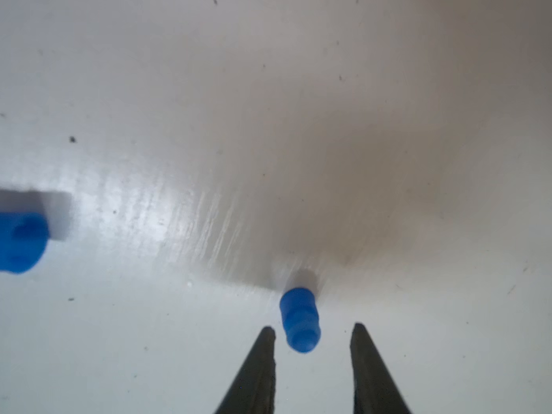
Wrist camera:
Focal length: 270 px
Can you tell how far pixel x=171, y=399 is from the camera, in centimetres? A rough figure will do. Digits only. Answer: 13
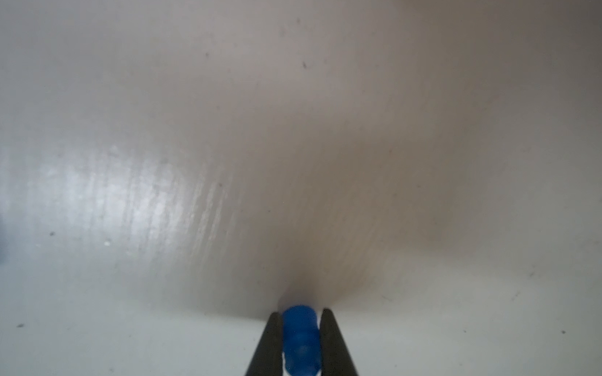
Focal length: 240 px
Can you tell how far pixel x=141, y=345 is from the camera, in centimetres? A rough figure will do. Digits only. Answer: 9
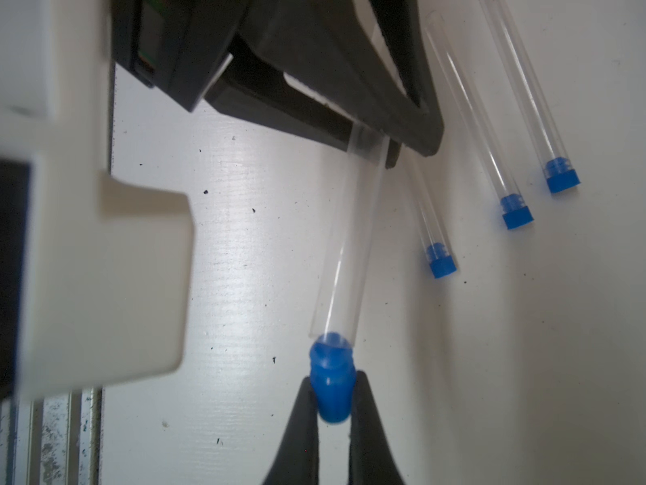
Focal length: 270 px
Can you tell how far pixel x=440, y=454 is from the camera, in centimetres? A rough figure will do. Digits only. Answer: 19
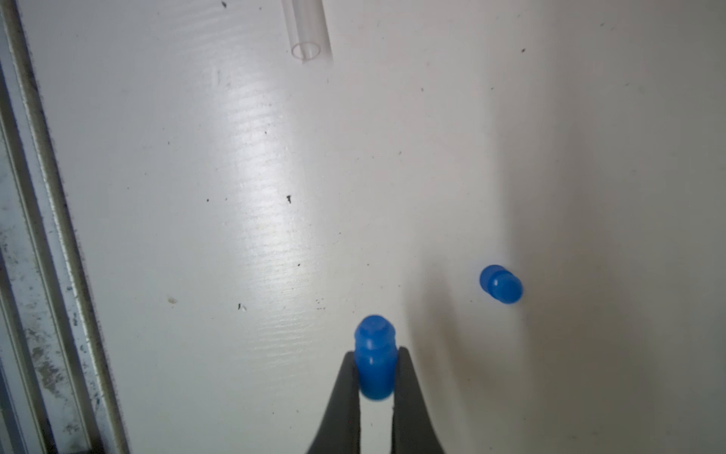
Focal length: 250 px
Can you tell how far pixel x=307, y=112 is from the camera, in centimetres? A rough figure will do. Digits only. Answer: 14
